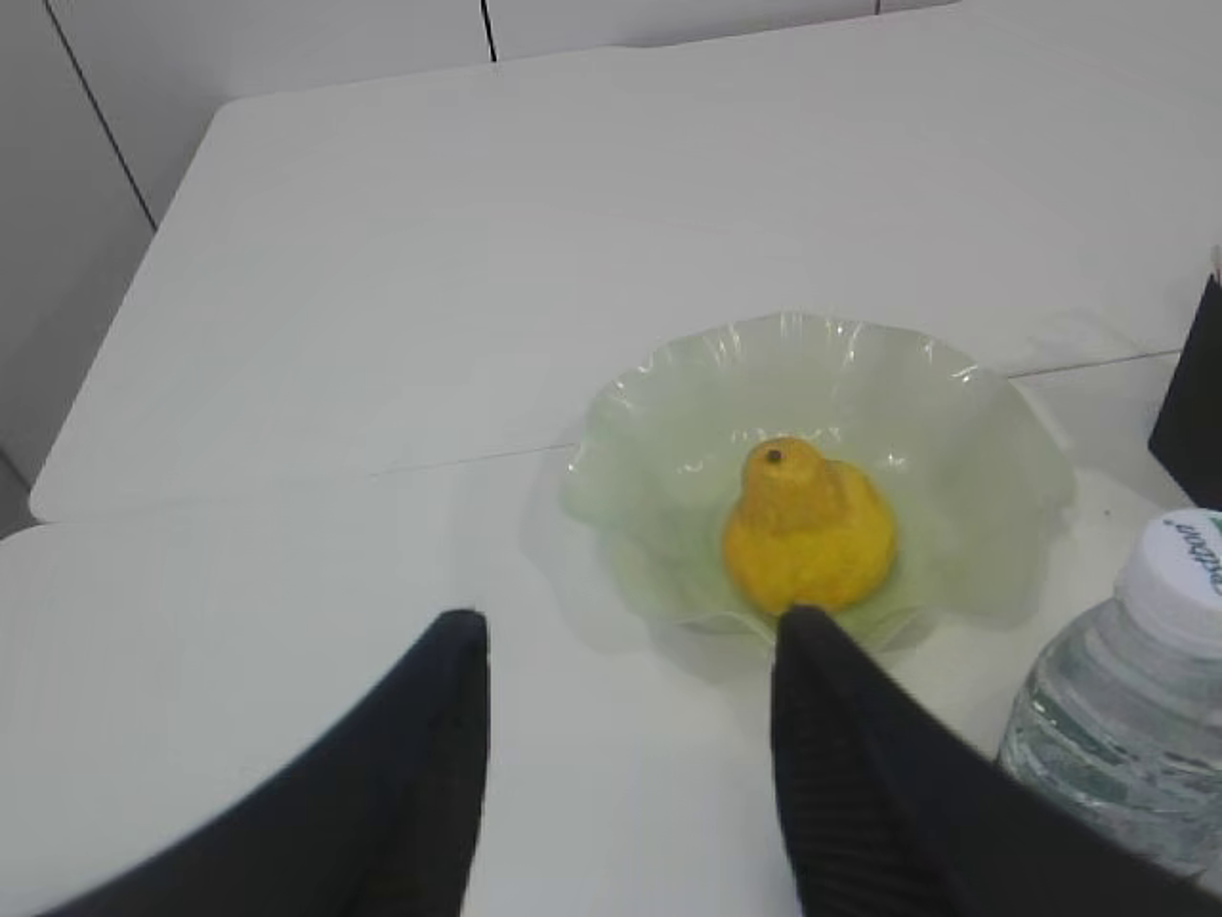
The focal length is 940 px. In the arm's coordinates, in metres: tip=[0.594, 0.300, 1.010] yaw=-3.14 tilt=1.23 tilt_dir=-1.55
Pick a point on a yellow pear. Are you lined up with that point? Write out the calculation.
Yellow pear: pixel (808, 539)
Spot straight below the gripper: below the picture
Gap right in the picture ≈ 0.065 m
Gap up in the picture ≈ 0.190 m
Picture right, in the arm's axes = (cos(yaw), sin(yaw)) = (cos(-3.14), sin(-3.14)) = (-1.000, -0.002)
Picture up, in the arm's axes = (-sin(yaw), cos(yaw)) = (0.002, -1.000)
Move = gap right × picture right + gap up × picture up = 0.065 × (-1.000, -0.002) + 0.190 × (0.002, -1.000) = (-0.065, -0.190) m
Target = tip + move = (0.594, 0.300) + (-0.065, -0.190) = (0.529, 0.110) m
Length of the move = √((-0.065)² + (-0.190)²) = 0.201 m
Lined up (within 0.02 m)? 0.201 ≥ 0.02, so no
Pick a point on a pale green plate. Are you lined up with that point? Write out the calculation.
Pale green plate: pixel (978, 482)
Spot straight below the gripper: below the picture
Gap right in the picture ≈ 0.153 m
Gap up in the picture ≈ 0.245 m
Picture right, in the arm's axes = (cos(yaw), sin(yaw)) = (cos(-3.14), sin(-3.14)) = (-1.000, -0.002)
Picture up, in the arm's axes = (-sin(yaw), cos(yaw)) = (0.002, -1.000)
Move = gap right × picture right + gap up × picture up = 0.153 × (-1.000, -0.002) + 0.245 × (0.002, -1.000) = (-0.153, -0.245) m
Target = tip + move = (0.594, 0.300) + (-0.153, -0.245) = (0.441, 0.055) m
Length of the move = √((-0.153)² + (-0.245)²) = 0.289 m
Lined up (within 0.02 m)? 0.289 ≥ 0.02, so no
